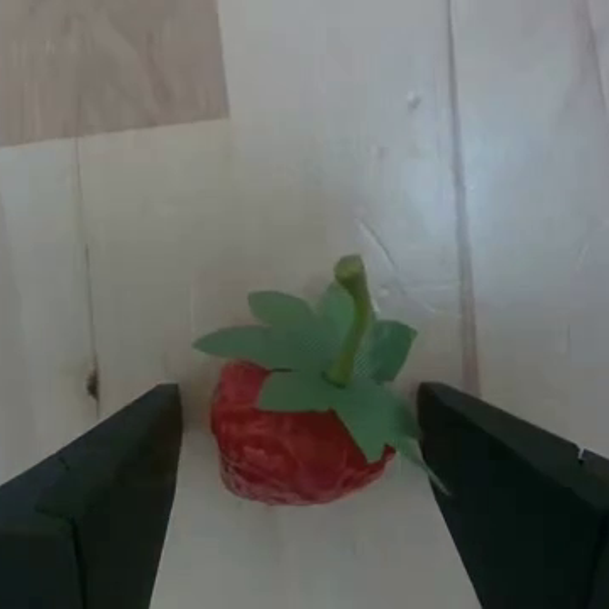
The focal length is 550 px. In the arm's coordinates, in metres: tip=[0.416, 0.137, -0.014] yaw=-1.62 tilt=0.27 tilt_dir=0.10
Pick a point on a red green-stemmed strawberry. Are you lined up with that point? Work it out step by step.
Red green-stemmed strawberry: pixel (300, 430)
Spot straight below the gripper: (299, 401)
Gap right in the picture: about -0.001 m
Gap up in the picture: about -0.001 m
Picture right, in the arm's axes = (cos(yaw), sin(yaw)) = (cos(-1.62), sin(-1.62)) = (-0.049, -0.999)
Picture up, in the arm's axes = (-sin(yaw), cos(yaw)) = (0.999, -0.049)
Move = gap right * picture right + gap up * picture up = -0.001 * (-0.049, -0.999) + (-0.001) * (0.999, -0.049) = (-0.001, 0.001) m
Target = tip + move = (0.416, 0.137) + (-0.001, 0.001) = (0.415, 0.138) m
Length of the move = sqrt((-0.001)^2 + 0.001^2) = 0.001 m
Lined up (within 0.02 m)? 0.001 < 0.02, so yes
